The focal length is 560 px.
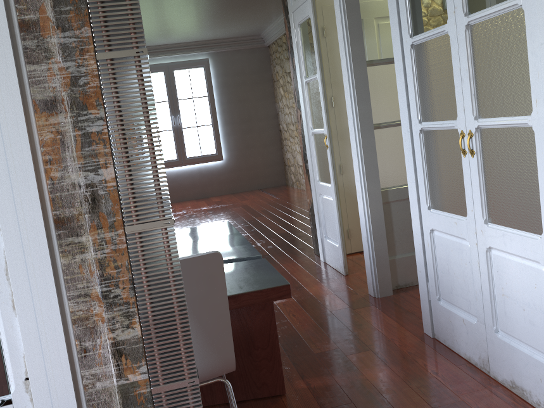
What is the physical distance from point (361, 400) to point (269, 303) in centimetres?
60

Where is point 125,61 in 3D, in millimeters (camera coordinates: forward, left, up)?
(1260, 333, 324)

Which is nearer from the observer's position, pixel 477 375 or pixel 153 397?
pixel 153 397

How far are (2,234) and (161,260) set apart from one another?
36cm

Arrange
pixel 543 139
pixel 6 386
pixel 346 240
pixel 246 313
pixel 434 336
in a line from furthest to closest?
pixel 346 240 → pixel 434 336 → pixel 246 313 → pixel 543 139 → pixel 6 386

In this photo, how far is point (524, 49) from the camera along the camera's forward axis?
6.61 ft

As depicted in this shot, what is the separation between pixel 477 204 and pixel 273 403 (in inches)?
51.1

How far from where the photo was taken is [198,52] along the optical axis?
421 inches

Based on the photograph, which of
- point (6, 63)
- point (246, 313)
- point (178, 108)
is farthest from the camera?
point (178, 108)

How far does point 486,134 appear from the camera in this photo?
2338 millimetres

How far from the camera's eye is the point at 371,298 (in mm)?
3903

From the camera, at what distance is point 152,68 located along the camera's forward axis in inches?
412

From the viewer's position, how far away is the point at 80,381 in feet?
4.49

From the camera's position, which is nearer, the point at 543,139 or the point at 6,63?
the point at 6,63

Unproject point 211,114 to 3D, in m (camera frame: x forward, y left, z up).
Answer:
(10.81, 1.18, 1.73)

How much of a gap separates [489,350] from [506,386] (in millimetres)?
165

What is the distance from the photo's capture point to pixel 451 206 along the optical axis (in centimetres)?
272

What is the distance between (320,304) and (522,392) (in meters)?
1.70

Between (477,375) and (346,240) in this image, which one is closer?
(477,375)

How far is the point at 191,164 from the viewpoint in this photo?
1084 centimetres

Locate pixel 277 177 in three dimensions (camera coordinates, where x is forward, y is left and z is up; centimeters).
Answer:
(1135, -10, 55)

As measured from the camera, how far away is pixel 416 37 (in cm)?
274

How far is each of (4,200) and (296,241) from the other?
4.86 m
